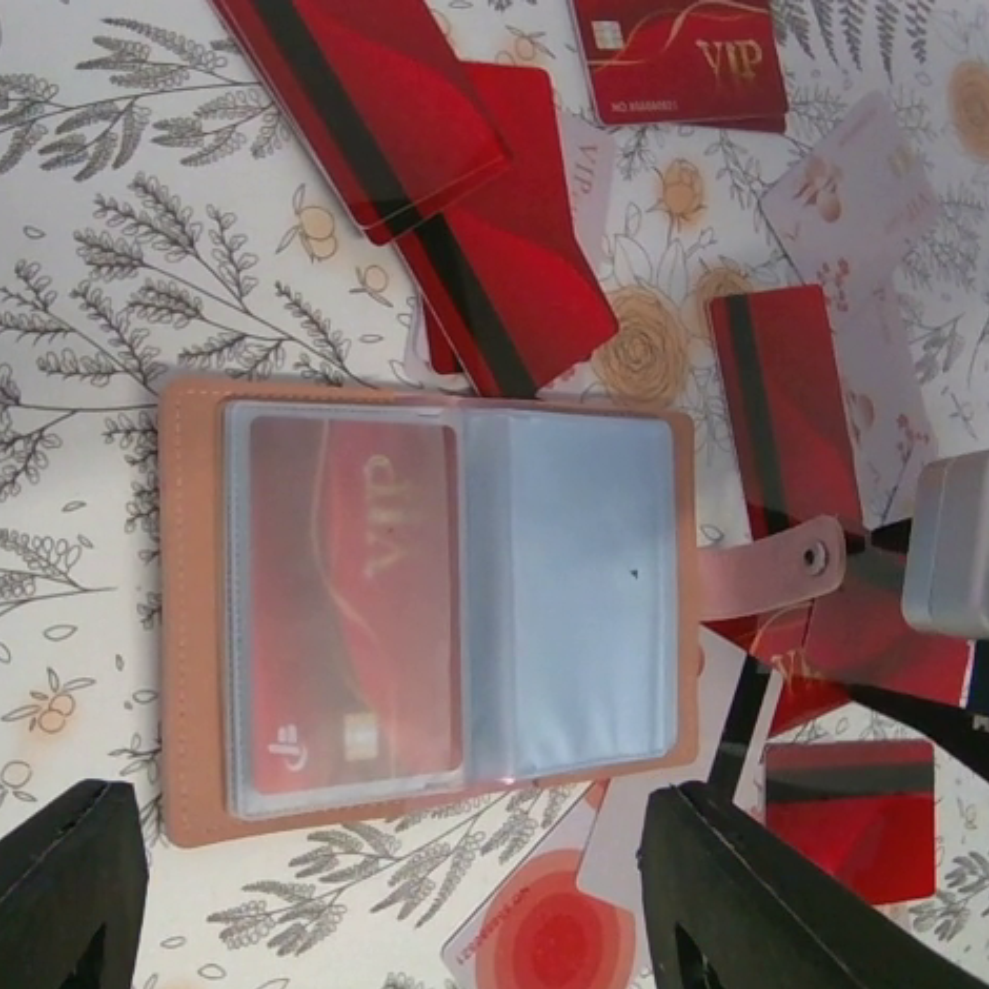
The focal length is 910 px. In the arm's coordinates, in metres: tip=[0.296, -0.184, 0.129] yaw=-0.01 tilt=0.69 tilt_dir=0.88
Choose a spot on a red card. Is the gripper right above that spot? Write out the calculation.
Red card: pixel (682, 53)
Spot straight below the gripper: (151, 703)
Error right in the image ≈ 0.166 m
Error up in the image ≈ 0.192 m
Image right, in the arm's axes = (cos(yaw), sin(yaw)) = (cos(-0.01), sin(-0.01)) = (1.000, -0.010)
Image up, in the arm's axes = (-sin(yaw), cos(yaw)) = (0.010, 1.000)
Move = error right × image right + error up × image up = 0.166 × (1.000, -0.010) + 0.192 × (0.010, 1.000) = (0.168, 0.190) m
Goal = tip + move = (0.296, -0.184) + (0.168, 0.190) = (0.464, 0.006) m
Length of the move = √(0.168² + 0.190²) = 0.254 m
Lined up (within 0.02 m)? 0.254 ≥ 0.02, so no
